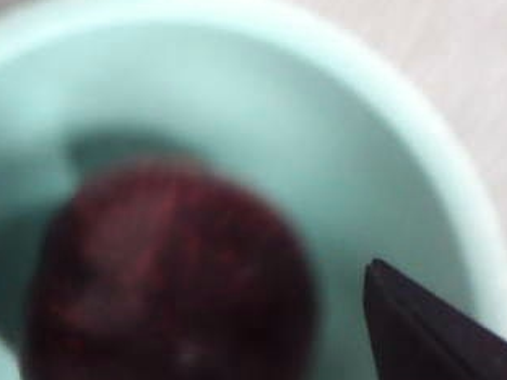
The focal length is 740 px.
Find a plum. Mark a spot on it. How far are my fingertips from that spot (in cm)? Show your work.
Where the fingertips would meet: pixel (180, 285), depth: about 12.3 cm
Plum: pixel (171, 317), depth: about 12.2 cm
Forward = object depth - fingertip depth = 12.2 - 12.3 = -0.1 cm
Right of the fingertips: about -0.2 cm
Down from the fingertips: about 0.5 cm
Straight-line distance = sqrt(forward^2 + right^2 + down^2) = sqrt((-0.1)^2 + (-0.2)^2 + 0.5^2) = 0.5 cm
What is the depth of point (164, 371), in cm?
12.1
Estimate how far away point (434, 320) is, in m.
0.098
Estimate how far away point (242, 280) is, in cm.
12.6
